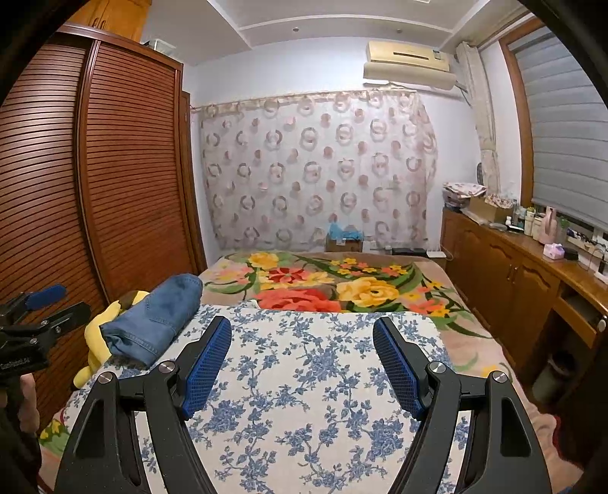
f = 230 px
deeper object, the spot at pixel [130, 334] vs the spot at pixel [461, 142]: spot at pixel [461, 142]
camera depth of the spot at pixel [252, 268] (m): 1.4
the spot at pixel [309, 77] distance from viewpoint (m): 1.7
